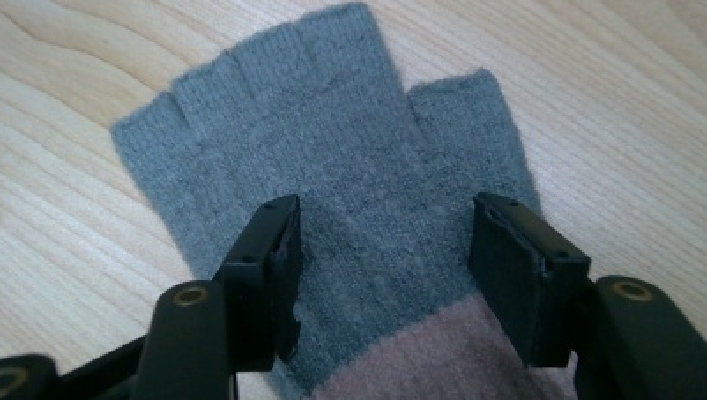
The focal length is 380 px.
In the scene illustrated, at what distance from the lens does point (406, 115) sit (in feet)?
0.34

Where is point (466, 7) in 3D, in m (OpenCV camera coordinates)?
(0.038, -0.065, 0.128)

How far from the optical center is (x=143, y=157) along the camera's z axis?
0.12m

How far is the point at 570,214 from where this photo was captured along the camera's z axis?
11.5 cm

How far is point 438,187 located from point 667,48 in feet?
0.31

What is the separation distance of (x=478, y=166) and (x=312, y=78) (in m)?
0.05

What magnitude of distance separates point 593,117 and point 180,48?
0.448ft

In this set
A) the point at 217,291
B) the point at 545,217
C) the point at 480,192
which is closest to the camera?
the point at 217,291

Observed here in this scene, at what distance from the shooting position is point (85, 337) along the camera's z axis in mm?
113

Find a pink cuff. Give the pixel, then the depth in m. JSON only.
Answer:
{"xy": [439, 360], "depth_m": 0.108}

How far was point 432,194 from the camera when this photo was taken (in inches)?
3.93

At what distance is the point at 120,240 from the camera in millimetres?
117

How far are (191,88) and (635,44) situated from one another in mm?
140

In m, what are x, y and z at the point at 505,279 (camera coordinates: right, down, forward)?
(0.032, 0.017, 0.081)

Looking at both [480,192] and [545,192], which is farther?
[545,192]

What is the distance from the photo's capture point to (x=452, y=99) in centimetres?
10.7

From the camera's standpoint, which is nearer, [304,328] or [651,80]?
[304,328]

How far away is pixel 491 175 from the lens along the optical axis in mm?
100
